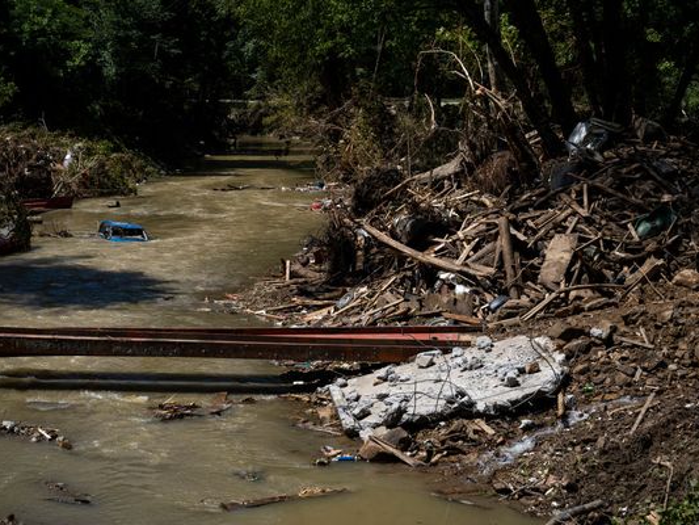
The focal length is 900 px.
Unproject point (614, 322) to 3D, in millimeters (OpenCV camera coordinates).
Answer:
(2568, 578, 8744)

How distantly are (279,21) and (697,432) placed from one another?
83.7 ft

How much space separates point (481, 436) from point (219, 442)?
2.38 metres

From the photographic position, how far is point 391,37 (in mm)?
29239

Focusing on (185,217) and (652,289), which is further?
(185,217)

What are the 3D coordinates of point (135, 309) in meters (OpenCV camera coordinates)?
(-3.11, 0.68, 13.11)

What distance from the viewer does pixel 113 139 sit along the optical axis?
101ft

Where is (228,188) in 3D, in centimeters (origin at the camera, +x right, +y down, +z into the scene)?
(-374, -230, 2794)

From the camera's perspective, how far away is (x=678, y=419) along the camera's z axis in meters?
6.97

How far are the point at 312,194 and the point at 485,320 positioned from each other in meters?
17.1

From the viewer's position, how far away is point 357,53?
28689 millimetres

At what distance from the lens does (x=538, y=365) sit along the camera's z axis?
836cm

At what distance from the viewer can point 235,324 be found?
1234cm

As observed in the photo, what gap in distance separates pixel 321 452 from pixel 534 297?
3.46 m

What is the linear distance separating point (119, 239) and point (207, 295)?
17.2 feet

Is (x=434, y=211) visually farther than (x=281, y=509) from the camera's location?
Yes

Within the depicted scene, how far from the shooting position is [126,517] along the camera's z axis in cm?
674

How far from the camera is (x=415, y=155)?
16833mm

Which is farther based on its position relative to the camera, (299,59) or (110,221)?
(299,59)

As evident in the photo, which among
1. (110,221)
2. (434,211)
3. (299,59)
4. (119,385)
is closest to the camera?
(119,385)

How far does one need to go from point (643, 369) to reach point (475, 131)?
6.62 metres

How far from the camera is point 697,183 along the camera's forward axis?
11235 millimetres

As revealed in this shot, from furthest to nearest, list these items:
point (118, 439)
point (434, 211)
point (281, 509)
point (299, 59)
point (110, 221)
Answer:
point (299, 59) > point (110, 221) > point (434, 211) > point (118, 439) > point (281, 509)
